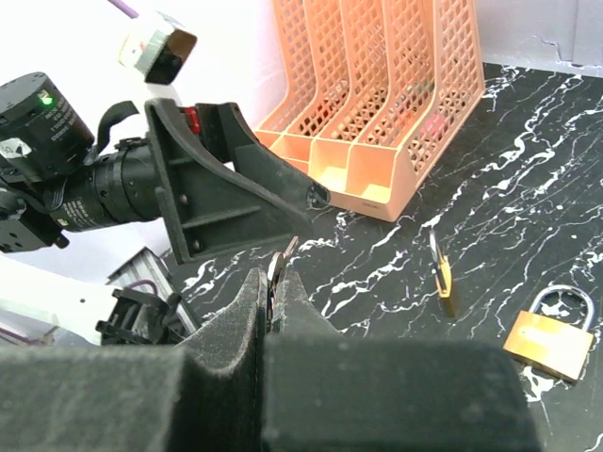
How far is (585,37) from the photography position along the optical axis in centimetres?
63.0

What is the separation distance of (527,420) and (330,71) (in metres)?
0.815

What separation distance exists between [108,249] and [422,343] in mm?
858

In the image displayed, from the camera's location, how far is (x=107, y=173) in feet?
0.962

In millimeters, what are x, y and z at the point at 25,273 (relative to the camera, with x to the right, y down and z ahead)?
(-334, 58, 486)

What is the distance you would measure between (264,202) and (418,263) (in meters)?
0.353

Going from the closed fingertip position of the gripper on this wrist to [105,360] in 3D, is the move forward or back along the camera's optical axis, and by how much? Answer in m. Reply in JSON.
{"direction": "back", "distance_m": 0.117}

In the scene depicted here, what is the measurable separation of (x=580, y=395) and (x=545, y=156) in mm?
333

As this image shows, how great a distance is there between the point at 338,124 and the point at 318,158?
0.098 meters

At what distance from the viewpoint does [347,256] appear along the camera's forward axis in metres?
0.605

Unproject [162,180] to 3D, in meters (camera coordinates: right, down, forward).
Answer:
(-0.082, -0.027, 0.239)

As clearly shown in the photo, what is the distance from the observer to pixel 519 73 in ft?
2.352

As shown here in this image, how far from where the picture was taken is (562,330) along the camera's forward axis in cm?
40.5

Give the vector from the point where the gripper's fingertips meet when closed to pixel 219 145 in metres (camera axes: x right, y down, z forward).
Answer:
(-0.058, -0.085, 0.184)

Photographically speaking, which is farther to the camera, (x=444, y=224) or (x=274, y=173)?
(x=444, y=224)

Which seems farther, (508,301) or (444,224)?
(444,224)

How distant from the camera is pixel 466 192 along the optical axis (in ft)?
1.940

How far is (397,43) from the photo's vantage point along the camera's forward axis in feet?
2.122

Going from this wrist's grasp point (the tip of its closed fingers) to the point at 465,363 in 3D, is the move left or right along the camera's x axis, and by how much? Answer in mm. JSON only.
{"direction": "right", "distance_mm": 23}

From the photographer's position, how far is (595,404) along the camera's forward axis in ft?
1.206

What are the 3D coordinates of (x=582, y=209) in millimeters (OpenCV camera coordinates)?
(343, -20, 498)

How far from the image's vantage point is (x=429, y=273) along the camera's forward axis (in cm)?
52.9

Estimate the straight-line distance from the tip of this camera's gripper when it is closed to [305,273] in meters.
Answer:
0.472

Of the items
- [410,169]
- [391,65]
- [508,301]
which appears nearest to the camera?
[508,301]

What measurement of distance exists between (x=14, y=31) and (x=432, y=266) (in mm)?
676

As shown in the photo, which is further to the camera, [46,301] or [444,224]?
[444,224]

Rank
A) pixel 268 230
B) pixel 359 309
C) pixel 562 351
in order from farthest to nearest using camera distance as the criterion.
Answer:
pixel 359 309 > pixel 562 351 > pixel 268 230
